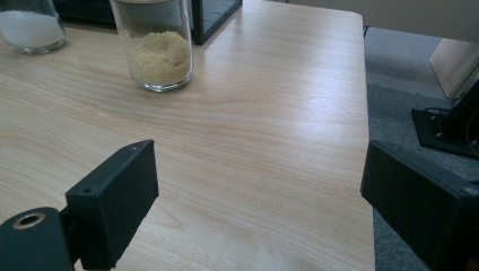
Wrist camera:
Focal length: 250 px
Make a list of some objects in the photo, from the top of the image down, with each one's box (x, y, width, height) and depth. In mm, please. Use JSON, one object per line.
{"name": "glass jar", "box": [111, 0, 82, 91], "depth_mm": 195}
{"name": "glass jar", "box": [0, 0, 66, 53], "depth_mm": 260}
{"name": "black metal frame", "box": [191, 0, 52, 45], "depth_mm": 305}
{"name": "black metal base", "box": [411, 110, 68, 49], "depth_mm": 1200}

